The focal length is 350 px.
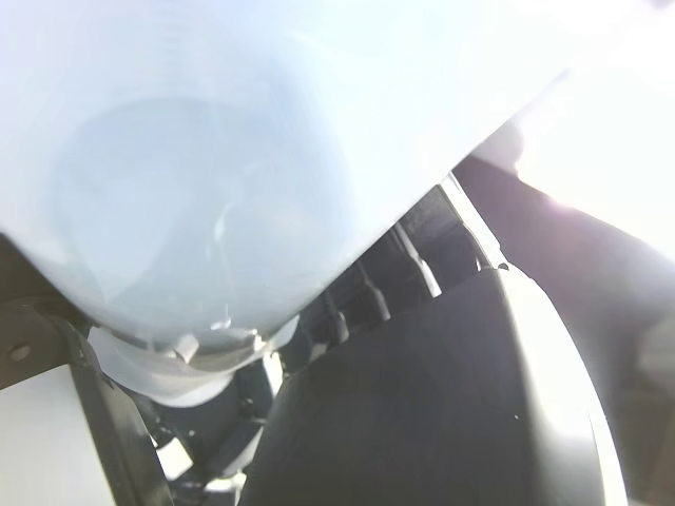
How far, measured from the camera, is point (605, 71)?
32.6 centimetres

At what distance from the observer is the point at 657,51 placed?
0.301m
